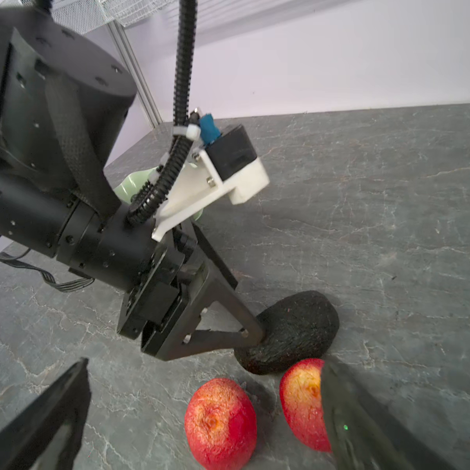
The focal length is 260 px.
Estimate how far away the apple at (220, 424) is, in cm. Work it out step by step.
Physical size ~ 5.2 cm
Opposite edges: (184, 424), (256, 424)
Apparent size = 256 - 184 = 72 px
Distance from the camera = focal length * physical size / apparent size = 260 * 5.2 / 72 = 18.8 cm
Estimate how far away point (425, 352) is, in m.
0.210
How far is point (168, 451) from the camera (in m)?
0.226
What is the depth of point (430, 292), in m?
0.239
